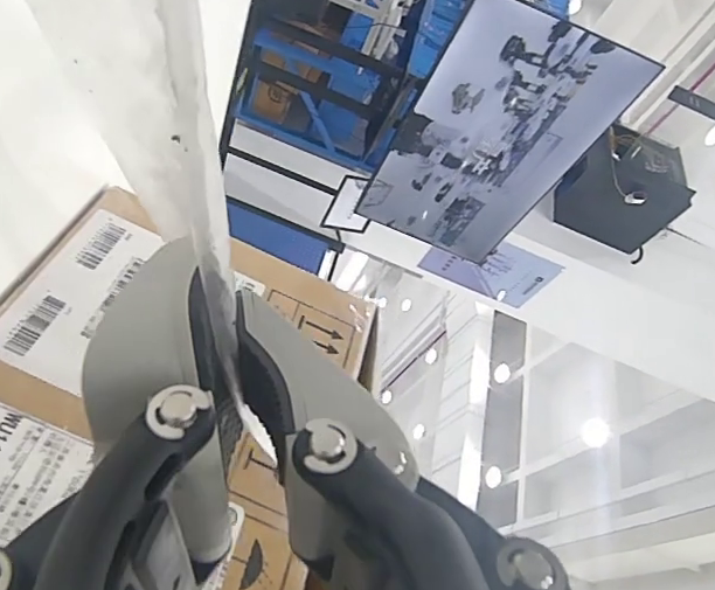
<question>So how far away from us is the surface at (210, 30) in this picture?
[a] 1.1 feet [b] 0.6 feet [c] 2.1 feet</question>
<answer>a</answer>
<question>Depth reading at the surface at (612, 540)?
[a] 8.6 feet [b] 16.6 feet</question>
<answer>b</answer>
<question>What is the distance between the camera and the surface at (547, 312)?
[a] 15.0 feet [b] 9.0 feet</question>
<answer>a</answer>
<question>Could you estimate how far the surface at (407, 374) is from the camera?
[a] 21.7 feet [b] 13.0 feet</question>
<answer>a</answer>
